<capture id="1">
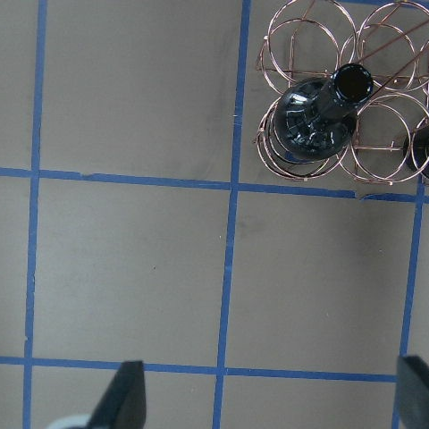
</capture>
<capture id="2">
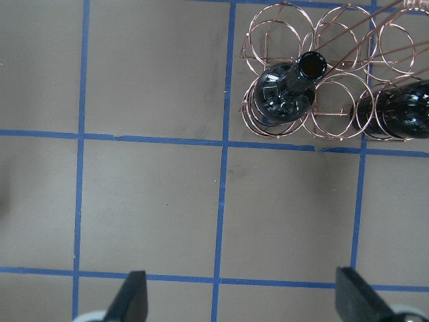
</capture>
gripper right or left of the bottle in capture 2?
Left
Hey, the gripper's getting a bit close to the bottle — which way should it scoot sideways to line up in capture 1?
Right
